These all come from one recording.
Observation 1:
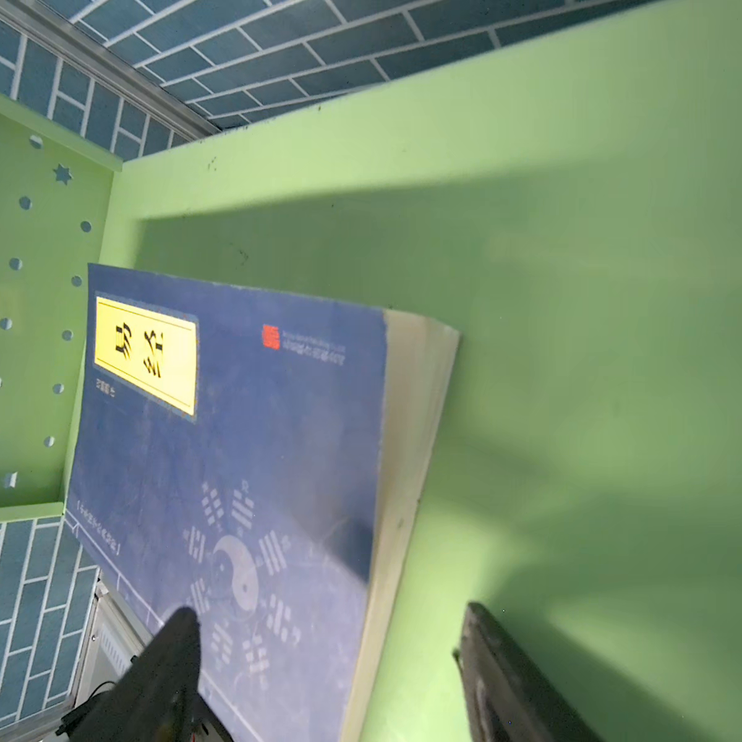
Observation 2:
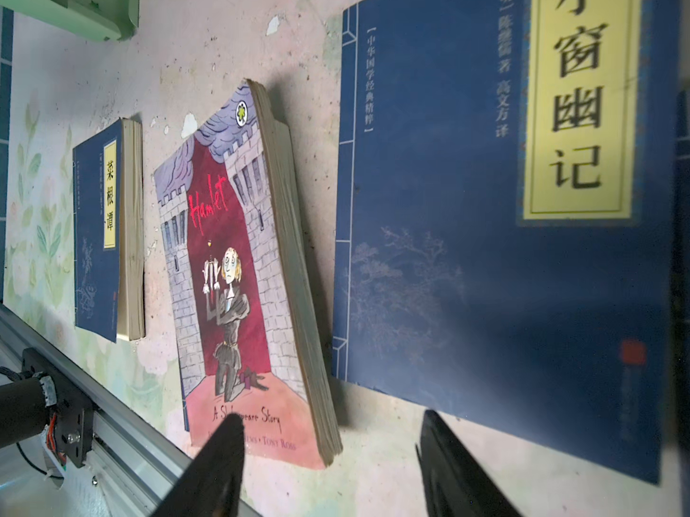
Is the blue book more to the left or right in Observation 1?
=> left
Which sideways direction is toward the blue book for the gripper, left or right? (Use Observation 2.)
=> left
